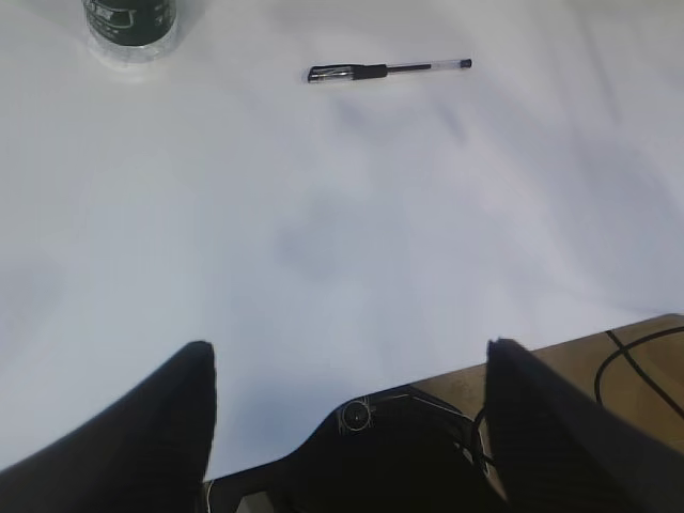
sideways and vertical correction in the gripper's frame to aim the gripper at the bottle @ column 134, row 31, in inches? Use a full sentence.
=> In the gripper frame, pointing the fingers straight at the bottle @ column 134, row 31 calls for a shift of 5.4 in to the left and 3.0 in up.
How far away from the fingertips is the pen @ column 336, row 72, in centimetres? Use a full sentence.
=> The gap between the jaw tips and the pen @ column 336, row 72 is about 34.2 cm.
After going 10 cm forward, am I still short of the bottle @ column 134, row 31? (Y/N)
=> Y
